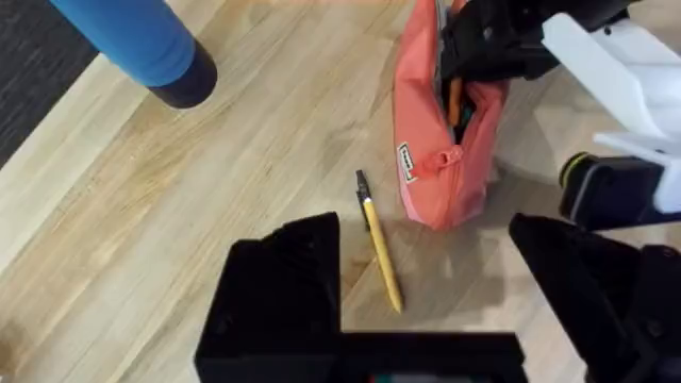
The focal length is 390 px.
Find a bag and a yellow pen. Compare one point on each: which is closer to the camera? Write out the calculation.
Bag: pixel (443, 163), depth ≈ 31.7 cm
Yellow pen: pixel (363, 185), depth ≈ 40.1 cm
Compare the depths: 31.7 < 40.1
Closer: bag
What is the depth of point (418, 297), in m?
0.384
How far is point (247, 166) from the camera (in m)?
0.423
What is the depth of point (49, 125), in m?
0.454
